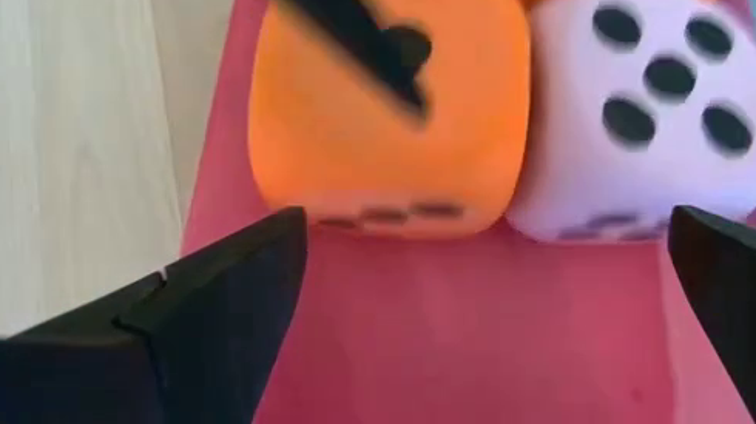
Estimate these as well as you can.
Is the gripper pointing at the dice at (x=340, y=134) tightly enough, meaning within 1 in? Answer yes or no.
no
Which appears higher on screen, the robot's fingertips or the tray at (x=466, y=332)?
the robot's fingertips
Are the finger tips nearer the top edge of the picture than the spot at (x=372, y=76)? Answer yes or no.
no
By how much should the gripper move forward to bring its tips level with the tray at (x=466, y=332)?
6.0 cm
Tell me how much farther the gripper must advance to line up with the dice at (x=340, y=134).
2.8 cm
